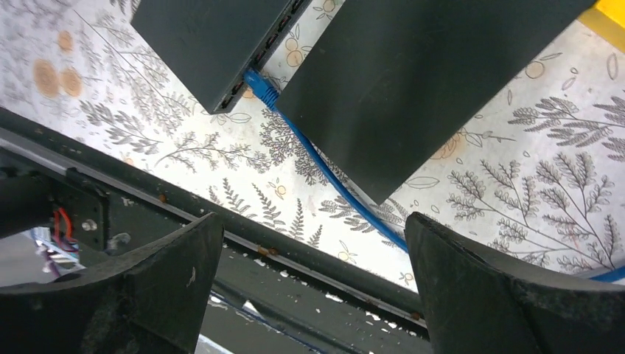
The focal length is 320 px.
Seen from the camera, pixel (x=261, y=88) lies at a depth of 22.8cm.
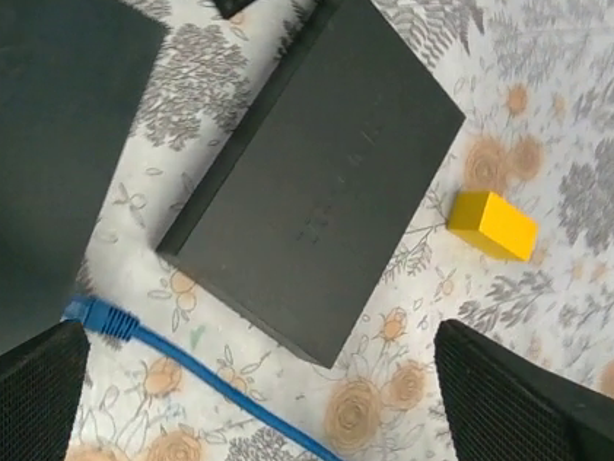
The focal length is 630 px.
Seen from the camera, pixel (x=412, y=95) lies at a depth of 32.7cm.
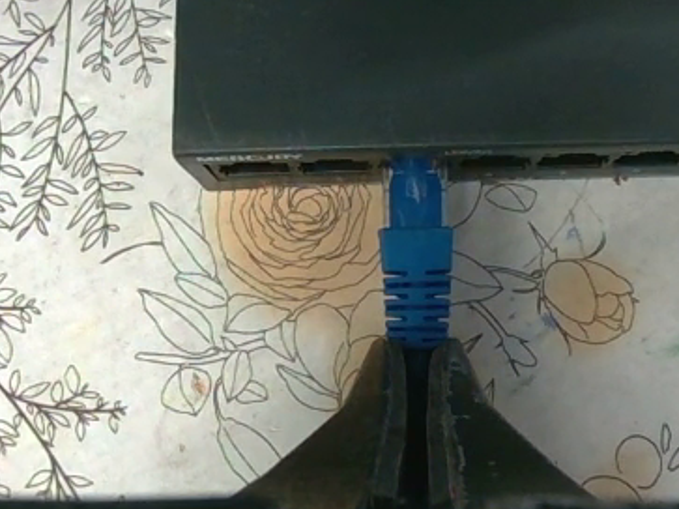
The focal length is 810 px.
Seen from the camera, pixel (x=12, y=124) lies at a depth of 16.9cm.
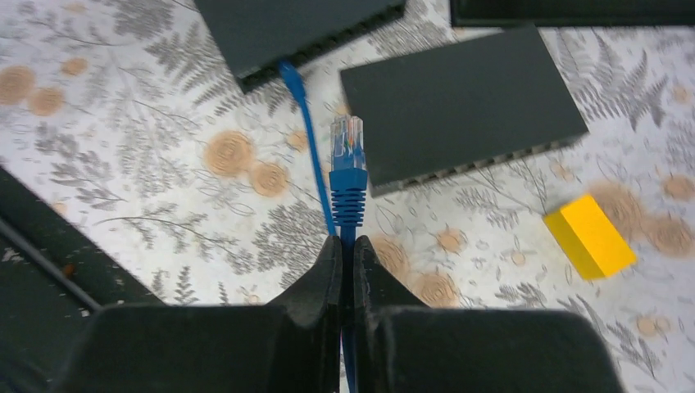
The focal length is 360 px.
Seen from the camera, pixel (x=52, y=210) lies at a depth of 27.7cm.
